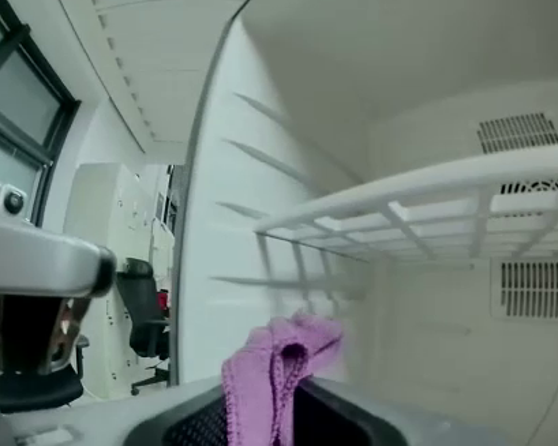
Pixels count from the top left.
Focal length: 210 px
sensor-to-pixel (x=210, y=101) distance	12.1 centimetres
depth reading for pixel (x=179, y=113)	229.9 centimetres
Distance (pixel (x=210, y=101), pixel (x=179, y=113))	275.9 centimetres
depth of pixel (x=268, y=385)	6.8 centimetres
nearer of pixel (x=225, y=340) and pixel (x=152, y=261)	Pixel (x=225, y=340)
lens-to-pixel (x=247, y=104) distance	13.7 centimetres
pixel (x=96, y=310) camera depth	105.4 centimetres
